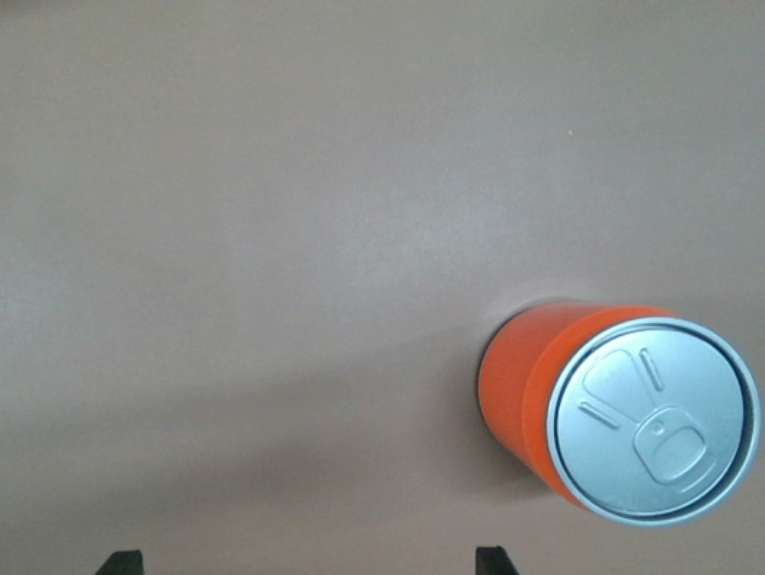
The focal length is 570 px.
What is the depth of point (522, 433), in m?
0.47
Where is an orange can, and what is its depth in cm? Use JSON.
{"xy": [627, 403], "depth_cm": 42.6}
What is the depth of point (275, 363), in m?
0.63
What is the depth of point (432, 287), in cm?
61.9
